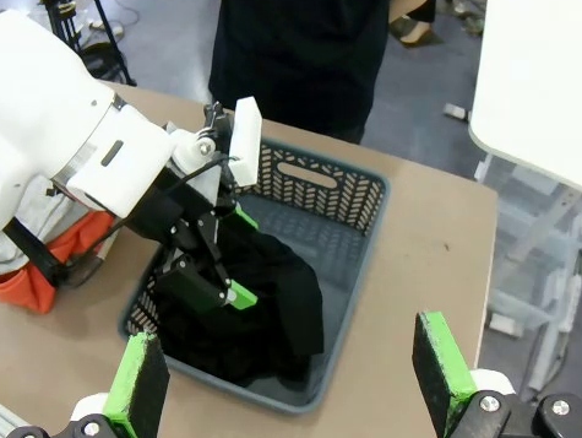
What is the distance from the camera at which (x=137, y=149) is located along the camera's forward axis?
0.946ft

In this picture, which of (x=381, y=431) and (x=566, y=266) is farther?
(x=566, y=266)

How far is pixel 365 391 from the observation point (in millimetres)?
517

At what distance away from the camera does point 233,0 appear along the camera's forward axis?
0.701 metres

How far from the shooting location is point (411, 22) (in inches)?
91.80

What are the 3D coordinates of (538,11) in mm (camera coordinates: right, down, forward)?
(720, -618, 1075)

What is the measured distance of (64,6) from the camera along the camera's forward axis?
136.9 centimetres

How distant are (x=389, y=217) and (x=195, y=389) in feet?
1.196

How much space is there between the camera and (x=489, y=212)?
661 mm

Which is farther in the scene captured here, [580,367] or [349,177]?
[580,367]

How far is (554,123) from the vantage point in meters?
0.808

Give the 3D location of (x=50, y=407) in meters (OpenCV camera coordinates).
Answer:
(-0.317, 0.243, 0.489)

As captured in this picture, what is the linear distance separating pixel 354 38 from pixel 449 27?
2.199 metres

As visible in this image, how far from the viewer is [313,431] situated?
49.1 centimetres

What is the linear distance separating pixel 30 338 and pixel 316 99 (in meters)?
0.627

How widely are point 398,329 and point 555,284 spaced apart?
1.270 meters

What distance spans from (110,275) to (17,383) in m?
0.209

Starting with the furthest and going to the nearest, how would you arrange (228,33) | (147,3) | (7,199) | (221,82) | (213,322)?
(147,3) > (221,82) > (228,33) > (213,322) > (7,199)

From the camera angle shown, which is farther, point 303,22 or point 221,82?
point 221,82

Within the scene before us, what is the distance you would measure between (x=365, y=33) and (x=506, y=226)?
117.8 centimetres

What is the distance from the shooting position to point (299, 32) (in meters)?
0.691

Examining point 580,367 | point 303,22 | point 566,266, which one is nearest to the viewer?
point 303,22

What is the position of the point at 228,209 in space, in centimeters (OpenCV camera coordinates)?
(-6.3, -1.0, 44.7)
